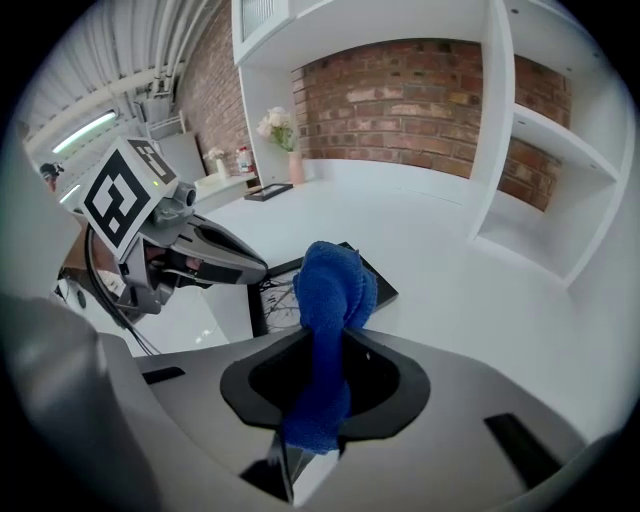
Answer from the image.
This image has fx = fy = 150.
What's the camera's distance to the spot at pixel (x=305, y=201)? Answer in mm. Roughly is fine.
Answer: ~416 millimetres.
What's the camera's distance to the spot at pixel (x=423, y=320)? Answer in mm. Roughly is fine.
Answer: ~138 millimetres.
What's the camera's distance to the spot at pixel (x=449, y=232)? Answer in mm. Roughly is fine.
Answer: ~257 millimetres.
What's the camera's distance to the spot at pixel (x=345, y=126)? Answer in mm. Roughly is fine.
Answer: ~511 millimetres.
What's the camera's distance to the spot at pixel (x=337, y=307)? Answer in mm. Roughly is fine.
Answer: ~107 millimetres.
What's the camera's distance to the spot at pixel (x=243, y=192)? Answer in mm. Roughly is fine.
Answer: ~983 millimetres.
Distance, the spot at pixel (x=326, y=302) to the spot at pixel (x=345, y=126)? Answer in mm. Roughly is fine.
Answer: ~694 millimetres.
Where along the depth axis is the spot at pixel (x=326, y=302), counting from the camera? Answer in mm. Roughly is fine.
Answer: ~109 millimetres.
